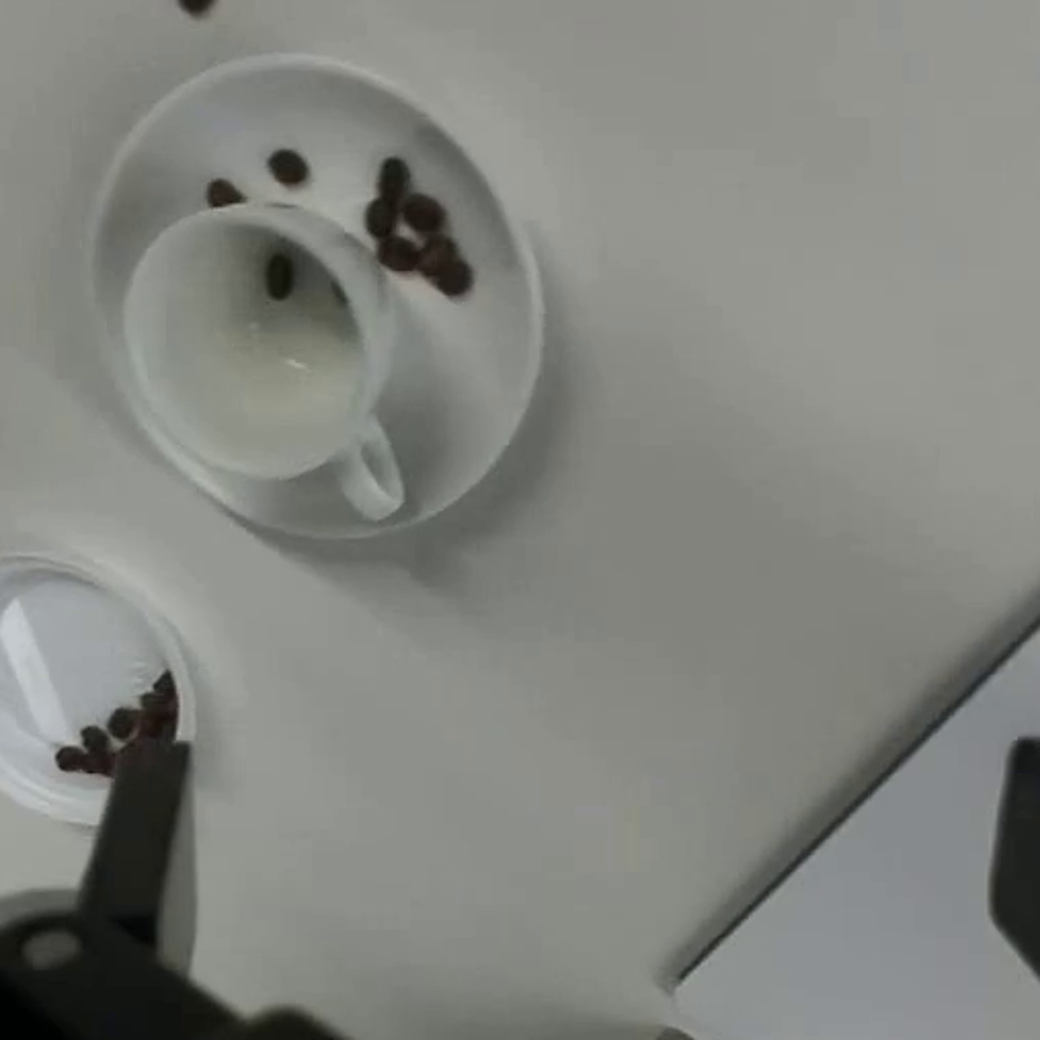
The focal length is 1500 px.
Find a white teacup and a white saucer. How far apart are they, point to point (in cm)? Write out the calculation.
White teacup: pixel (261, 370), depth ≈ 40.1 cm
White saucer: pixel (271, 103), depth ≈ 36.8 cm
Offset in the image plane ≈ 6.0 cm
Depth offset = 40.1 - 36.8 = 3.3 cm
Distance = √(offset in the image plane² + depth offset²) = √(6.0² + 3.3²) = 6.8 cm
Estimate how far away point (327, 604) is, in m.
0.43
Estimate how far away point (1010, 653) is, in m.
0.36
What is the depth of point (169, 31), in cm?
37.8
